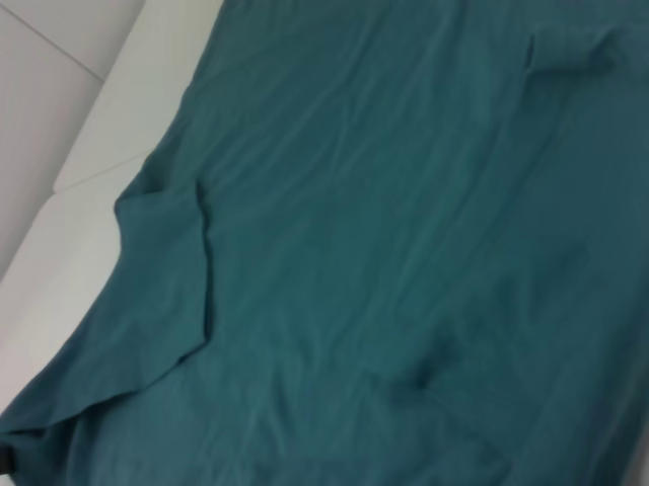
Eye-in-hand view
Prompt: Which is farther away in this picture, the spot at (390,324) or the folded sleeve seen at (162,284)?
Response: The folded sleeve seen at (162,284)

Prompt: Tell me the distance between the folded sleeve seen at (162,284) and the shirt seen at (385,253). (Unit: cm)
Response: 22.2cm

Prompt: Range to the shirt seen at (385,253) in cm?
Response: 33.3cm

